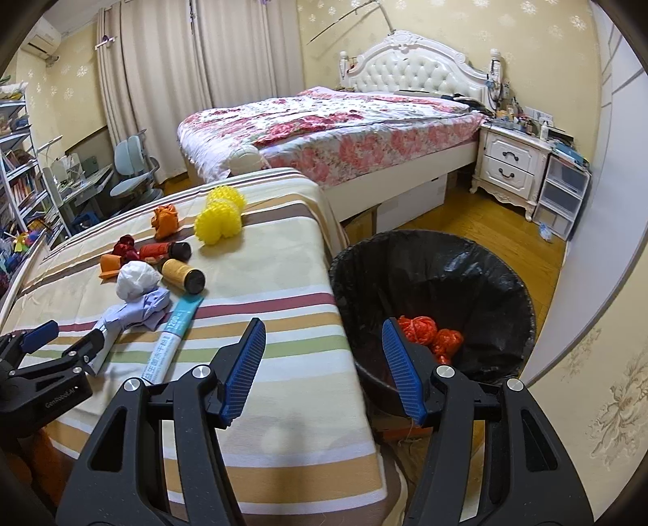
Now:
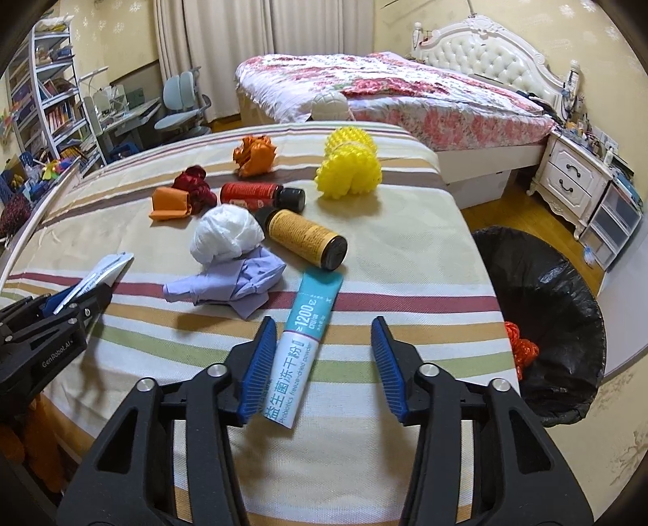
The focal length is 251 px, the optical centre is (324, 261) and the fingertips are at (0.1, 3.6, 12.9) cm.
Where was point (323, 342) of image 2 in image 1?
[185, 339]
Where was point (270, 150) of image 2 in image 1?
[171, 216]
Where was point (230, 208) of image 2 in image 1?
[135, 263]
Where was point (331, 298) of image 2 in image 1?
[192, 311]
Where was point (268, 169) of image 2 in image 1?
[174, 230]
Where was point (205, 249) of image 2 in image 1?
[122, 290]
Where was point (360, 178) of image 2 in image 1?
[224, 225]
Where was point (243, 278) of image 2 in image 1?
[146, 305]
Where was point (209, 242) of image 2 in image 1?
[123, 285]
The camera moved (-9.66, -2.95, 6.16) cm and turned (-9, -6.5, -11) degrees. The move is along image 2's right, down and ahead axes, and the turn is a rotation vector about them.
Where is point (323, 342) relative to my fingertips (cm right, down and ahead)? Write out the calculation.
Same point in image 1: (185, 339)
Lens distortion: too large to triangulate
Depth by eye ≈ 12.7 cm
Right of the camera ≈ 0.0 cm
Down from the camera ≈ 4.3 cm
From the fingertips = (right, down, depth) − fingertips = (0.0, 4.3, 12.7) − (0.1, 3.6, 12.9) = (-0.1, 0.7, -0.2) cm
Between the fingers? yes
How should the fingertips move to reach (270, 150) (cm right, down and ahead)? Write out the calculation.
Same point in image 1: (171, 216)
Lens distortion: too large to triangulate
Depth by eye ≈ 22.3 cm
Right of the camera ≈ -5.3 cm
Down from the camera ≈ -10.8 cm
From the fingertips = (right, down, depth) − fingertips = (-5.3, -10.8, 22.3) − (0.1, 3.6, 12.9) = (-5.4, -14.4, 9.4) cm
Between the fingers? no
